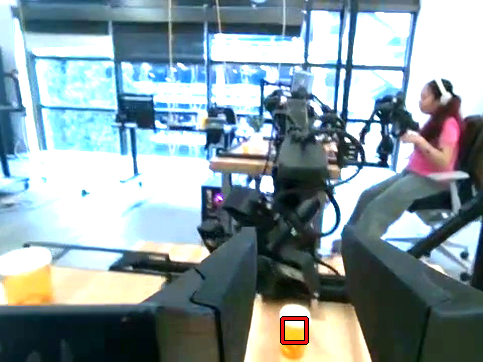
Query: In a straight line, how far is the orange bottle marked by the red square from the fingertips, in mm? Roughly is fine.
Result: 428 mm
